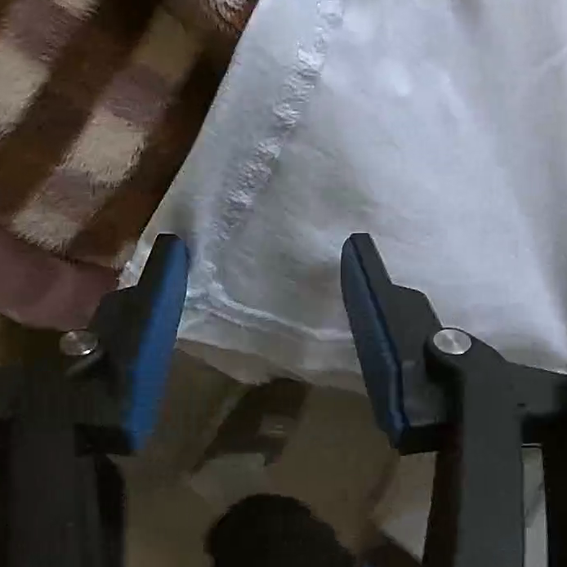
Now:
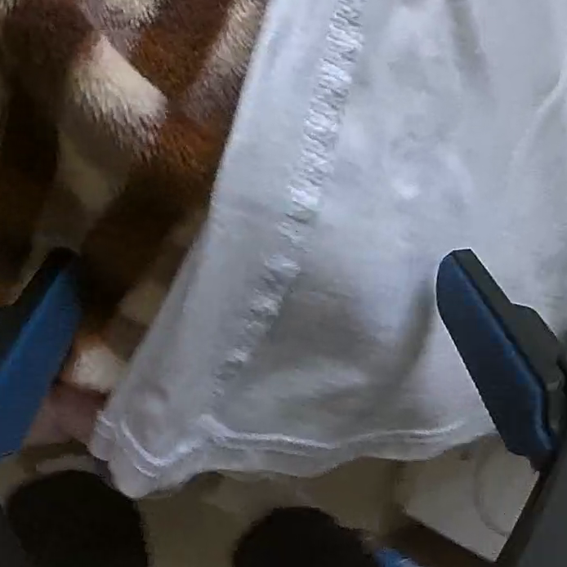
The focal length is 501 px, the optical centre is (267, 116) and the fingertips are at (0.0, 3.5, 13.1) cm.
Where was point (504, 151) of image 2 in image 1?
[498, 90]
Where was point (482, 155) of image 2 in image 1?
[474, 84]
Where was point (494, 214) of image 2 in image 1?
[485, 142]
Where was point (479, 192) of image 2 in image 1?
[471, 116]
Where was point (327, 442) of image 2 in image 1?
[312, 328]
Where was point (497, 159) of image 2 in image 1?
[490, 94]
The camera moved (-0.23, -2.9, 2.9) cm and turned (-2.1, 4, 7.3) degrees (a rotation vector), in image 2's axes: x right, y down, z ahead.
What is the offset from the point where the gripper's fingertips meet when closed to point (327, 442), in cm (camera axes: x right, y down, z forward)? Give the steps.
Same point in image 1: (312, 328)
Lens distortion: too large to triangulate
Estimated depth ≈ 11.4 cm
Right of the camera ≈ 1.6 cm
Down from the camera ≈ 8.8 cm
Offset = (right, down, depth) − fingertips = (1.6, 8.8, 11.4) − (0.0, 3.5, 13.1) = (1.6, 5.3, -1.7) cm
Would closing now pinch that exact spot? no
